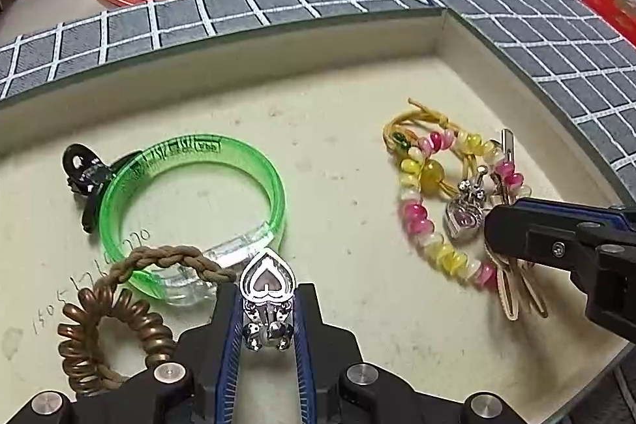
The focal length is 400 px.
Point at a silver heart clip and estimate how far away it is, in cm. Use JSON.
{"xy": [267, 302], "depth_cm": 11.9}
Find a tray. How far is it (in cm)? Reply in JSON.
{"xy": [200, 74], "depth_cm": 20.5}
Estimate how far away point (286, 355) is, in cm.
13.2
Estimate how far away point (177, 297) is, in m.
0.14
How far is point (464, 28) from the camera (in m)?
0.21
